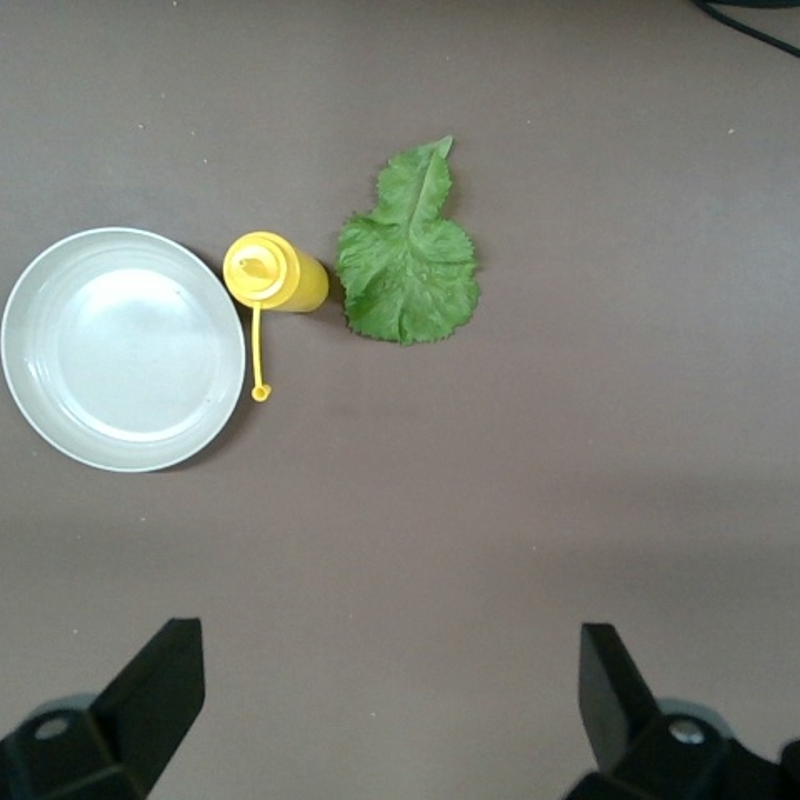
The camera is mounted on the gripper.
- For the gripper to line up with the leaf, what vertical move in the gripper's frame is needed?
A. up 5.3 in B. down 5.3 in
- A
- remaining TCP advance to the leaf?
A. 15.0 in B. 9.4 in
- A
